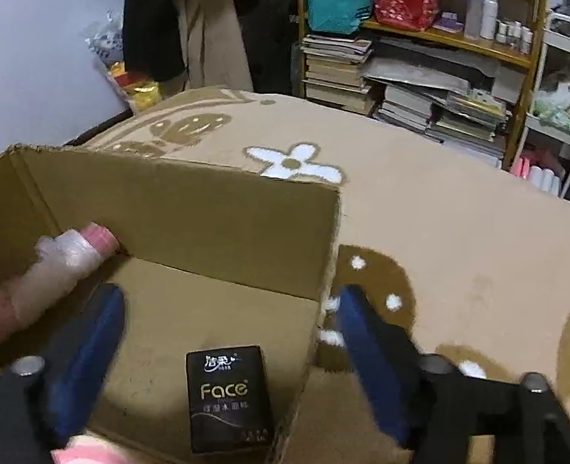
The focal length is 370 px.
Where along the depth axis is the open cardboard box at pixel column 173, row 202, counting from the camera?
Answer: The photo places the open cardboard box at pixel column 173, row 202 at a depth of 22.7 cm.
